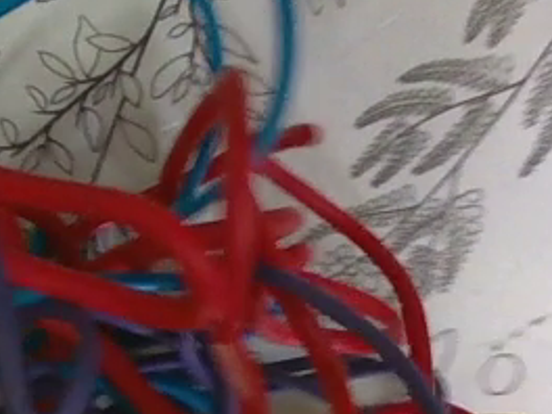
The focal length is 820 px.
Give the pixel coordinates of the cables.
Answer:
(26, 287)

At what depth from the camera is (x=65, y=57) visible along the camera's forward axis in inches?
4.48

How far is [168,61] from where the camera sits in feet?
0.379

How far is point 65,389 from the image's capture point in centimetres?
7.9

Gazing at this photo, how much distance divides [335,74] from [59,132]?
0.040 m

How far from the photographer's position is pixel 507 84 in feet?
0.397

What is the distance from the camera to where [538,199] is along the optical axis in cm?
12.1

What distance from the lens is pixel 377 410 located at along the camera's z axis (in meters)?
0.116

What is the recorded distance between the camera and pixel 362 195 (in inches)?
4.66

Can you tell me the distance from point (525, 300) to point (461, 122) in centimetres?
2.8

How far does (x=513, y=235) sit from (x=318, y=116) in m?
0.034

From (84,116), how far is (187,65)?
1.6 centimetres

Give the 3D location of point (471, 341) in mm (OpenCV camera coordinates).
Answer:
(29, 20, 120)

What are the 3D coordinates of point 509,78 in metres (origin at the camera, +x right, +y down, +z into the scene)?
(0.035, -0.019, 0.121)

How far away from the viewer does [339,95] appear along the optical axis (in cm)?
11.8
